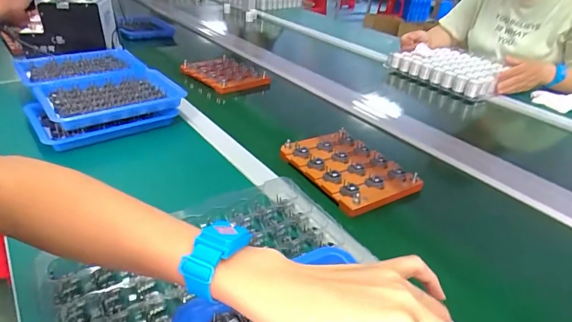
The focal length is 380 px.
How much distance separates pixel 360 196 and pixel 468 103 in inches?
21.98

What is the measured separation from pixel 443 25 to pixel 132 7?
132.1 cm

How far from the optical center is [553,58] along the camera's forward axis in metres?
1.06

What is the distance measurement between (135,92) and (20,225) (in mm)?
442

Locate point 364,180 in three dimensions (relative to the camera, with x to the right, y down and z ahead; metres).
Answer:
(0.117, 0.029, 0.560)

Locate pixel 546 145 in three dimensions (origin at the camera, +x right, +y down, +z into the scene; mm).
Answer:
(823, -47, 1195)

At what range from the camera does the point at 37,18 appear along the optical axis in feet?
2.81

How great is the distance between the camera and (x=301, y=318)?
24.4cm

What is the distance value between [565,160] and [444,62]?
549 millimetres

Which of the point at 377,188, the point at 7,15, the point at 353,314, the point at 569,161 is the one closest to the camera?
the point at 353,314

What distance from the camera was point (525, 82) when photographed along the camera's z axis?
3.043ft

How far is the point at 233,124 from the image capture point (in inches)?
37.23

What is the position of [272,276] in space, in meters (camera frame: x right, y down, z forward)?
(-0.009, 0.078, 0.256)

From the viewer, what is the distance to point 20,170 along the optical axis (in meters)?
0.29

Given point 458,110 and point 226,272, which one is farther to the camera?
point 458,110

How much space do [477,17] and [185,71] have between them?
3.052ft

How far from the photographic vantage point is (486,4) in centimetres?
116.9

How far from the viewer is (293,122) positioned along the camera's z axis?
0.92 meters

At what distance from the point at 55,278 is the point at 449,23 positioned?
1293 millimetres

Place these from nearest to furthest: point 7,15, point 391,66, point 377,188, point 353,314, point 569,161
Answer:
point 353,314
point 377,188
point 7,15
point 391,66
point 569,161

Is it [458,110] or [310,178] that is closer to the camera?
[310,178]

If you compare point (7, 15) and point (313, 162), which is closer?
point (313, 162)

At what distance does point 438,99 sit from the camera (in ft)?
3.16
